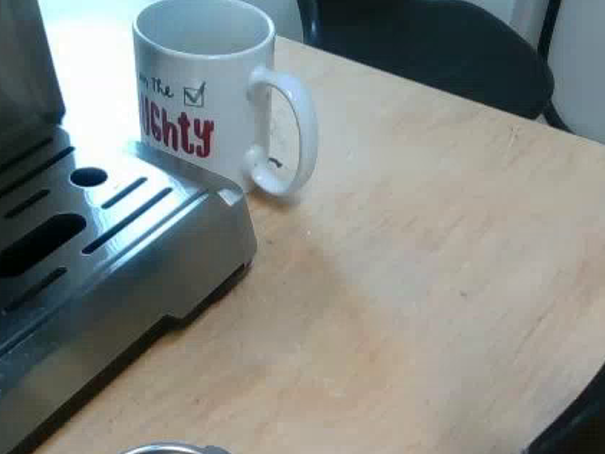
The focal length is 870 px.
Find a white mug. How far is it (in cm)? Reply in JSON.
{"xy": [209, 125], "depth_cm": 50.1}
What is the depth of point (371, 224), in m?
0.54
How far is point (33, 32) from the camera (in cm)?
46.1
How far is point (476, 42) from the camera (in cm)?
109.6
